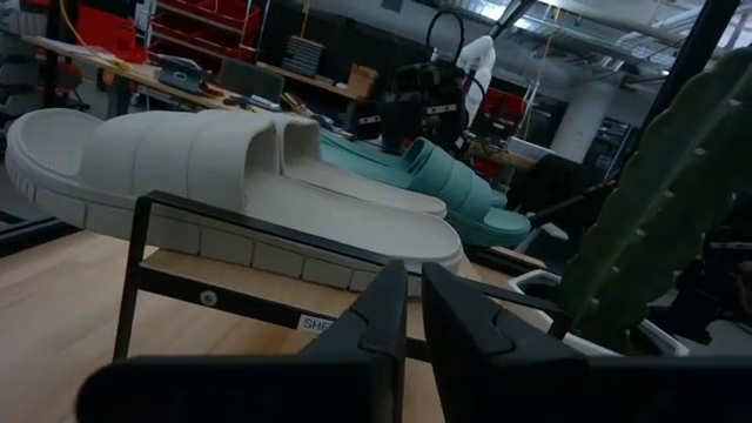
Question: I want to know the distance between the gripper fingertips and the green cactus @ (675, 200). Reply in plain English.
Answer: The gap between the jaw tips and the green cactus @ (675, 200) is about 24.5 cm.

Question: How far do I need to slide sideways to line up with the light grey slides @ (223, 165)? Reply in plain English.
Answer: The lateral shift required before the jaws line up with the light grey slides @ (223, 165) is 8.1 cm left.

Question: Am I supposed to move up or down in my camera frame to point at the light grey slides @ (223, 165)? Reply in plain English.
Answer: In the wrist camera frame, the gripper points at the light grey slides @ (223, 165) by going up.

Question: Suppose you drive the end effector forward by 10 cm. Would you still come up short of the light grey slides @ (223, 165)? Write 1 for yes and 0 for no.
Answer: 0

